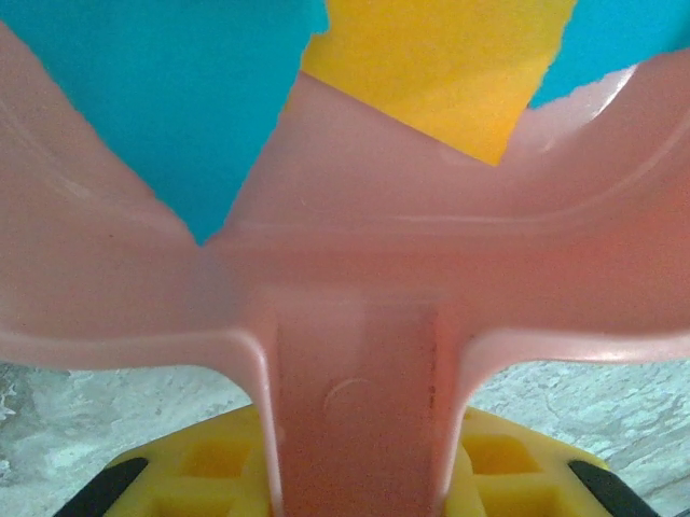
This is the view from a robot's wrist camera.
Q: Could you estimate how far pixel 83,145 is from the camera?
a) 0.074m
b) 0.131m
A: a
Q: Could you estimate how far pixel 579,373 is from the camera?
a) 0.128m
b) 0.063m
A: a
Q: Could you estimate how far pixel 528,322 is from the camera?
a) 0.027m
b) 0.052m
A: b
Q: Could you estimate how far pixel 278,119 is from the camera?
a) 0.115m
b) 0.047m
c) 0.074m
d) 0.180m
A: c
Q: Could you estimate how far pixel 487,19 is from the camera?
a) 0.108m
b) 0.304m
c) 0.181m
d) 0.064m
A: d
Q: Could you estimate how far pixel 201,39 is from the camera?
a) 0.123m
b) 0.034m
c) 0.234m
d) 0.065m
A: d
